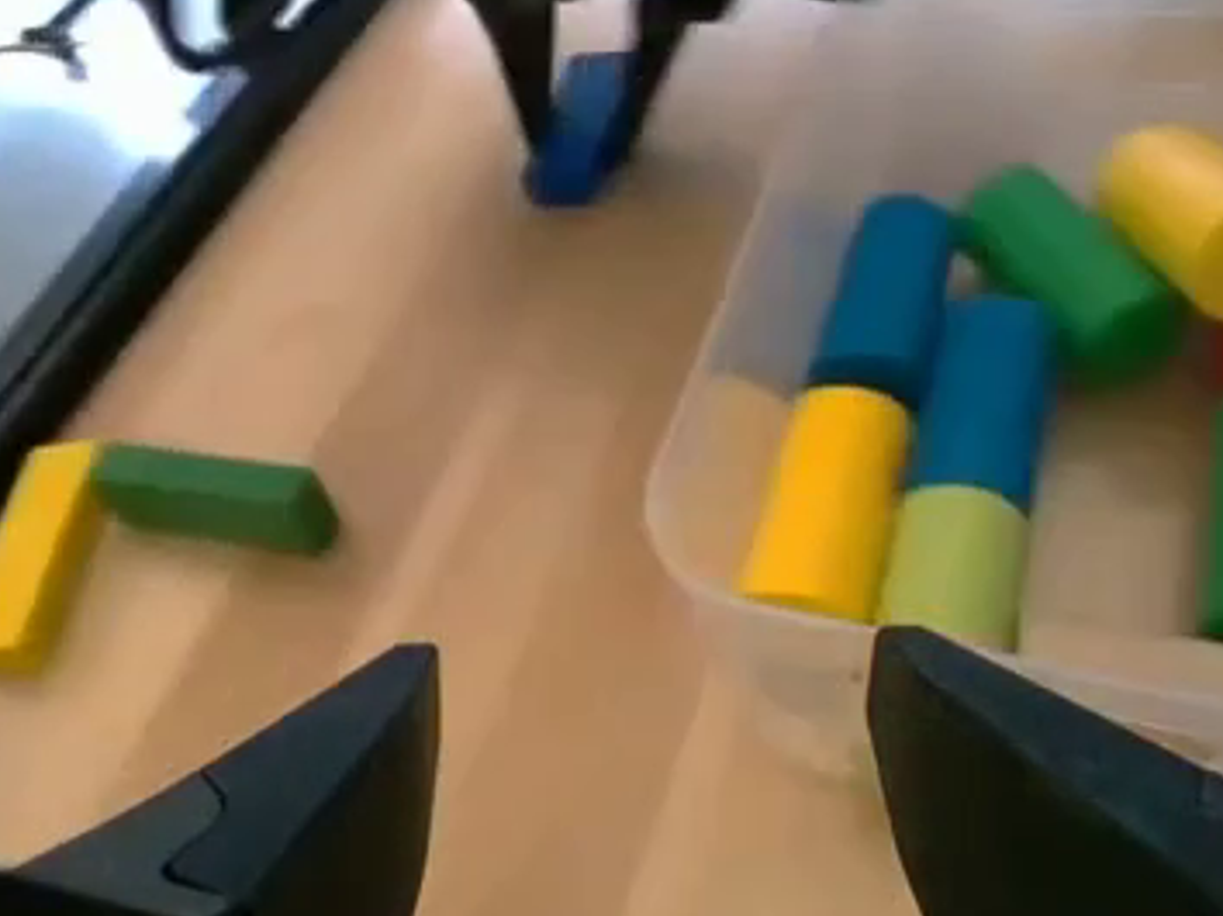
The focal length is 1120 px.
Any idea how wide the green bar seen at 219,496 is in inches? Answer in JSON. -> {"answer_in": 1.0}
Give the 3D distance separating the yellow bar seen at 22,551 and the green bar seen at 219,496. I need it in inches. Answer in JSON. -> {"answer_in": 2.7}
